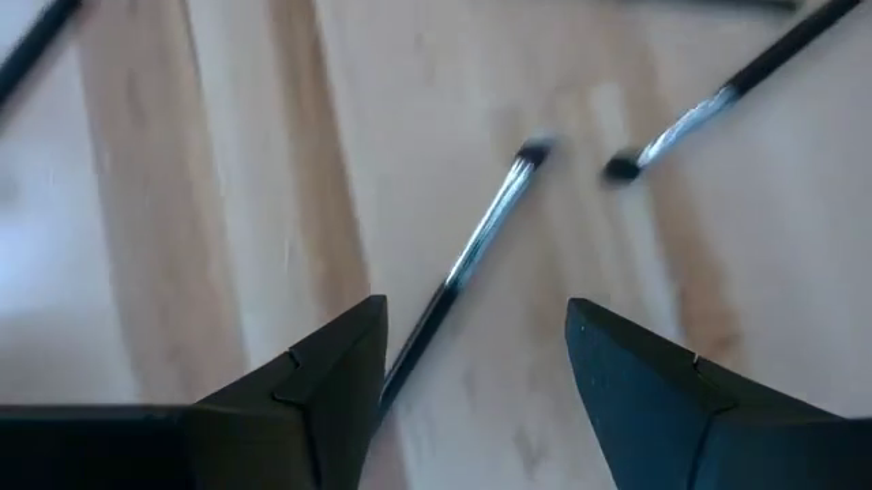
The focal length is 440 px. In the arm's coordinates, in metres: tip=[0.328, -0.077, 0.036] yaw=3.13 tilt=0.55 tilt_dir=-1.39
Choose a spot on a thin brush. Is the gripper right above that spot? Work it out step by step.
Thin brush: pixel (463, 266)
Spot straight below the gripper: (482, 326)
Gap right in the image ≈ -0.005 m
Gap up in the image ≈ 0.018 m
Image right, in the arm's axes = (cos(yaw), sin(yaw)) = (cos(3.13), sin(3.13)) = (-1.000, 0.012)
Image up, in the arm's axes = (-sin(yaw), cos(yaw)) = (-0.012, -1.000)
Move = gap right × image right + gap up × image up = -0.005 × (-1.000, 0.012) + 0.018 × (-0.012, -1.000) = (0.005, -0.018) m
New position = tip + move = (0.328, -0.077) + (0.005, -0.018) = (0.333, -0.095) m
Distance to move = √(0.005² + (-0.018)²) = 0.019 m
Lined up (within 0.02 m)? 0.019 < 0.02, so yes
